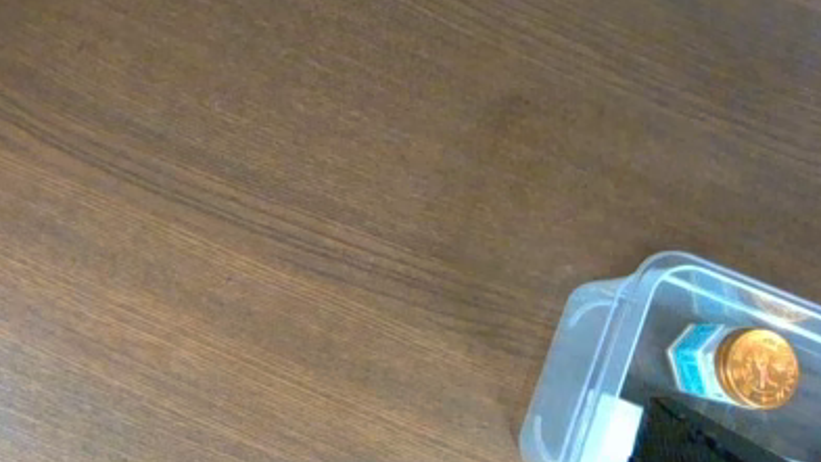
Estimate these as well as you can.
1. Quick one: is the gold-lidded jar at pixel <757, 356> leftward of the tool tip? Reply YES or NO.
NO
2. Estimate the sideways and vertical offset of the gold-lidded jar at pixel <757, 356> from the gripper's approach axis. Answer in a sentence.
It's 23 centimeters right and 15 centimeters down in the gripper's frame.
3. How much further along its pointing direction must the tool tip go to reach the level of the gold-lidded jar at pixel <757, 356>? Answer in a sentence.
The axial distance from the jaws to the gold-lidded jar at pixel <757, 356> is 20 centimeters.
